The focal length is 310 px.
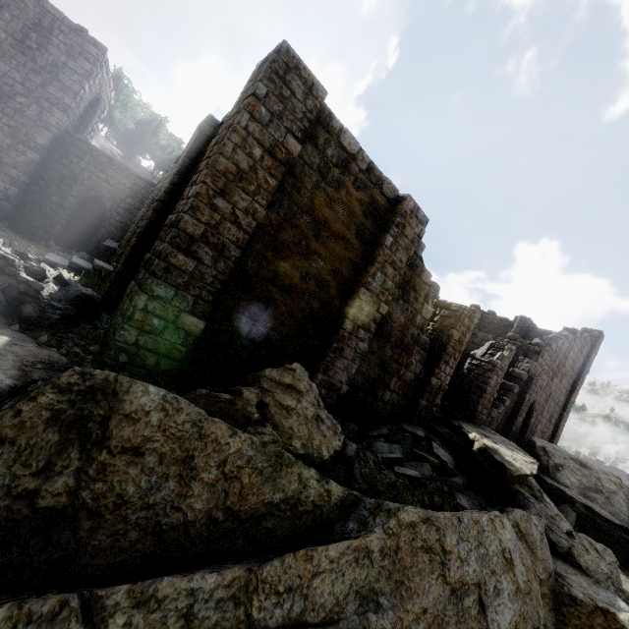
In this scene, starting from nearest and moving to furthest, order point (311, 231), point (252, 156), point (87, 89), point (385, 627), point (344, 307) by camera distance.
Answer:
point (385, 627)
point (252, 156)
point (311, 231)
point (344, 307)
point (87, 89)

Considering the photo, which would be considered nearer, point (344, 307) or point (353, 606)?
point (353, 606)

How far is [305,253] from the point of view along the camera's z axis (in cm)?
777

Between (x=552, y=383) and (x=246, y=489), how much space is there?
24.4 m

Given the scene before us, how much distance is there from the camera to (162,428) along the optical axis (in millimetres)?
4383

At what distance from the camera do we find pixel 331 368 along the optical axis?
8.73 m

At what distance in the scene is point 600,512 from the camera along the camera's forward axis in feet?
47.5

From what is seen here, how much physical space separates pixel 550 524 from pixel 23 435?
14.3 meters

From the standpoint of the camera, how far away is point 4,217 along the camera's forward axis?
16.1m

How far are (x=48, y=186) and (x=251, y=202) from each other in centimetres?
1761

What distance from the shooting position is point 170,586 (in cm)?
358

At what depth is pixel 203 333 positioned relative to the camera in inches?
267

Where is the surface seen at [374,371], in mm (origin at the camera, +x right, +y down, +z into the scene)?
(1977, 1849, 10289)

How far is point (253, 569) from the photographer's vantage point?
4.11 m

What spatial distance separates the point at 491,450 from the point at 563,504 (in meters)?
7.64

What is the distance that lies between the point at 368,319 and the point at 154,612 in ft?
23.9

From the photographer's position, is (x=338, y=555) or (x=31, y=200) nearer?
(x=338, y=555)

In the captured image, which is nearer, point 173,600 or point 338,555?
point 173,600

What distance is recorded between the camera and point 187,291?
243 inches

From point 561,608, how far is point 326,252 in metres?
10.5

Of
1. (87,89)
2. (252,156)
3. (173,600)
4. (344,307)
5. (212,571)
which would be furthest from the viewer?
(87,89)

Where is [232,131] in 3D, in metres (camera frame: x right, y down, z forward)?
(-1.58, -3.52, 6.05)

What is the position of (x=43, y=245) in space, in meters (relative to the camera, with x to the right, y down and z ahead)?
(-14.49, -3.71, 16.83)
